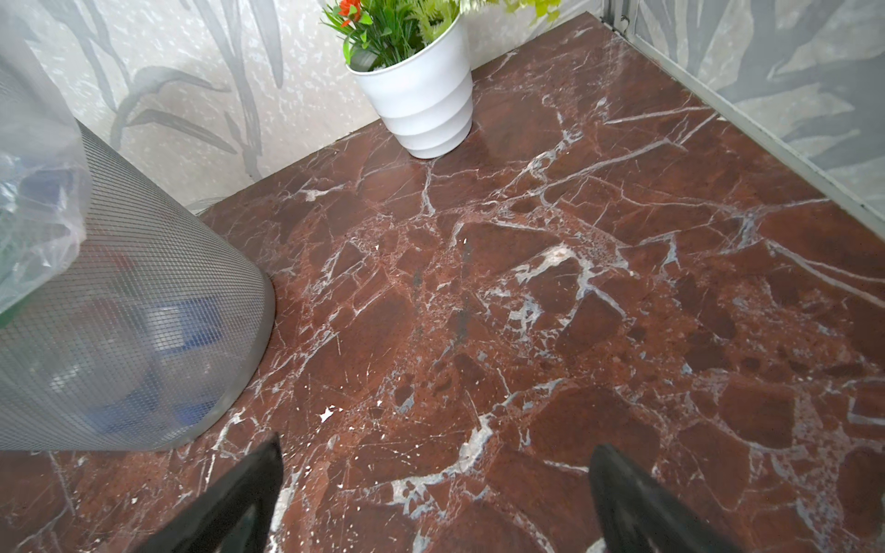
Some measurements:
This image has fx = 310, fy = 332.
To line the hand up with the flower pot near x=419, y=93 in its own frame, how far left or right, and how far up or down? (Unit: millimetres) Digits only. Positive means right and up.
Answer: (-7, 103)
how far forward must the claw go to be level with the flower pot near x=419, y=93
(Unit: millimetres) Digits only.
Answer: 287
